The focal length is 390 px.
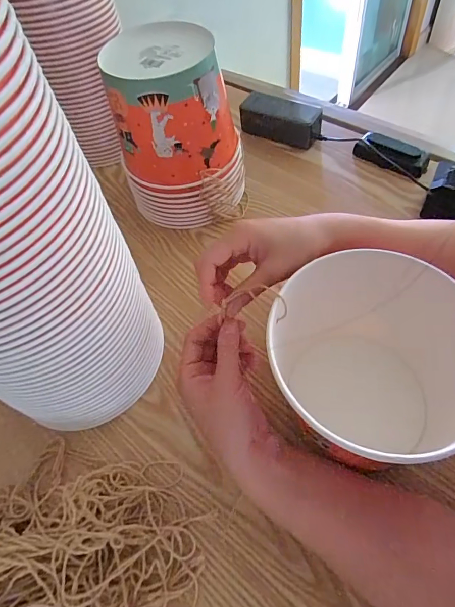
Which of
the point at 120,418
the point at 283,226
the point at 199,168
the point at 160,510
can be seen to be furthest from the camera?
the point at 199,168

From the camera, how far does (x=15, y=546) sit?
0.324 meters

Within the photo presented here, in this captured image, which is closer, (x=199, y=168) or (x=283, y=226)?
(x=283, y=226)

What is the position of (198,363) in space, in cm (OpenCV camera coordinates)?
(-2.4, 4.8, 35.5)

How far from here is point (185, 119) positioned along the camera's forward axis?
15.97 inches

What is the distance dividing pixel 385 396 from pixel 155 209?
368mm

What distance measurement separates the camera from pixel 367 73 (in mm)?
1945

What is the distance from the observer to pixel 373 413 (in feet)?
1.285

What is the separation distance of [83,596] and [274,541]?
0.485ft

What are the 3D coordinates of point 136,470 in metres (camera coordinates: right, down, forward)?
(-0.082, 0.146, 0.386)

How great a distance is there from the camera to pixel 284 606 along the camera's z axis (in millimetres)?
334

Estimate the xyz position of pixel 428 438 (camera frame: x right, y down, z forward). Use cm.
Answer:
(18.4, 11.8, 37.3)

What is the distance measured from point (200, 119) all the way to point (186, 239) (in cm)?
16.4

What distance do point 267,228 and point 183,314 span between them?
0.183 m

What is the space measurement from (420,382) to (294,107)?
17.06 inches

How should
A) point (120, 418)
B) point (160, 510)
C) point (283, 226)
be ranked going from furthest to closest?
1. point (120, 418)
2. point (160, 510)
3. point (283, 226)

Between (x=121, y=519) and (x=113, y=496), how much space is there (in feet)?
0.064

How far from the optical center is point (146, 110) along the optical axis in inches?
15.54

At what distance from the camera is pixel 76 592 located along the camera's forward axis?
32.4 centimetres

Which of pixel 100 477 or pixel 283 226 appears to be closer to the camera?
pixel 283 226

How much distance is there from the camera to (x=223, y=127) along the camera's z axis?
451mm

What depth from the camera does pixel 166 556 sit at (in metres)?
0.344

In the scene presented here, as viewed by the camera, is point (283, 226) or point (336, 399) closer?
point (283, 226)
